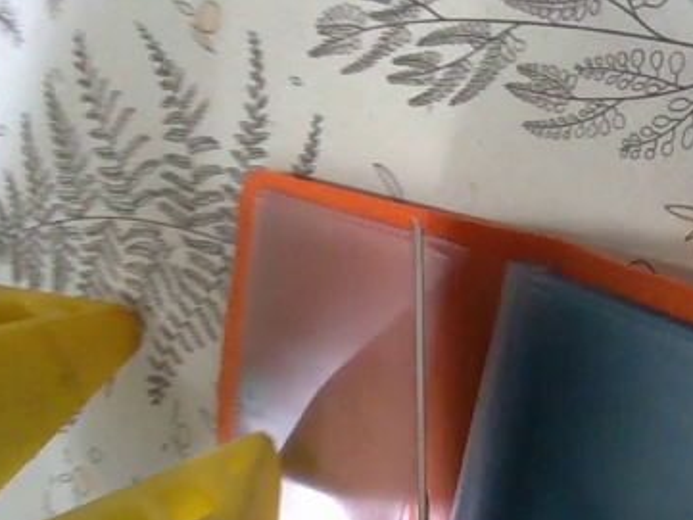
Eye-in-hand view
Q1. Which one is closer to the lens, the point at (601,484) or the point at (430,100), in this image?
A: the point at (601,484)
B: the point at (430,100)
A1. A

Q2. Which one is closer to the lens, the point at (154,50) or the point at (185,492), in this image?
A: the point at (185,492)
B: the point at (154,50)
A2. A

Q3. Which one is closer to the lens, the point at (446,457) or the point at (104,484), in this image?
A: the point at (104,484)
B: the point at (446,457)
A3. B

Q4. From where this photo was taken, how far away is the point at (361,106)?
A: 0.16 m
B: 0.09 m
C: 0.05 m
A4. A

Q5. The point at (185,492) is how far from the point at (446,457)?
A: 0.05 m
B: 0.07 m
A5. A

